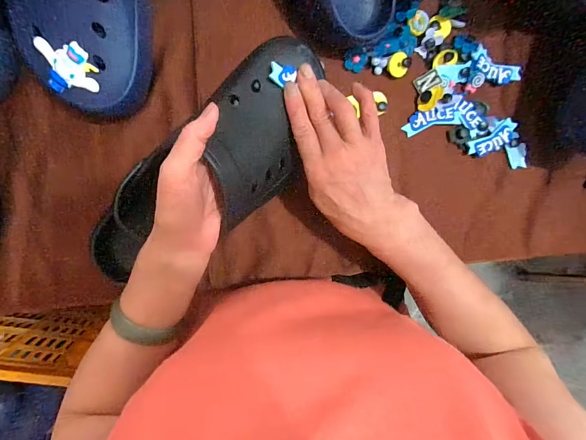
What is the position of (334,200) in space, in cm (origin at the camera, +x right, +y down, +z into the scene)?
(3.5, -1.7, 30.1)

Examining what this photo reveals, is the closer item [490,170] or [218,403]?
[218,403]

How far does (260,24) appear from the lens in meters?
0.362

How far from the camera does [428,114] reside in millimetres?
378

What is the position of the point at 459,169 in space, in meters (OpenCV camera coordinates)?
(0.197, -0.060, 0.424)

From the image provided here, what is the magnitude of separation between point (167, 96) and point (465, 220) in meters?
0.369

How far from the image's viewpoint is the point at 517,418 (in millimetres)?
221

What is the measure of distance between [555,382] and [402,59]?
333mm

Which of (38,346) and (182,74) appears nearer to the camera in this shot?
(182,74)

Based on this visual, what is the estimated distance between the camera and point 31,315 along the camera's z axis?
76.3 centimetres

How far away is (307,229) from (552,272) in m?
1.083

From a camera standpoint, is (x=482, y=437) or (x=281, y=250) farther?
(x=281, y=250)

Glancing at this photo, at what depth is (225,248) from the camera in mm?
367

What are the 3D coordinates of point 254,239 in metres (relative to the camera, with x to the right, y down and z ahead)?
(-0.043, 0.022, 0.369)

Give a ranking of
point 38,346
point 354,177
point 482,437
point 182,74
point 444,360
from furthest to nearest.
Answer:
point 38,346 > point 182,74 > point 354,177 > point 444,360 > point 482,437

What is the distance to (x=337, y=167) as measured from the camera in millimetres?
292

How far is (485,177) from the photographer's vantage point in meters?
0.413

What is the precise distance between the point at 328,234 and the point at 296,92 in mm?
154

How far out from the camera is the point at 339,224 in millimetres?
316

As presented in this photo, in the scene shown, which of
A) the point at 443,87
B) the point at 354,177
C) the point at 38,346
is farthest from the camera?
the point at 38,346

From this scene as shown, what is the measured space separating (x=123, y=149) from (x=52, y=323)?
0.617 metres

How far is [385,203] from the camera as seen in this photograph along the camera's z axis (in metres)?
0.298

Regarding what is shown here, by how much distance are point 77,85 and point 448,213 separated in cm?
42.0
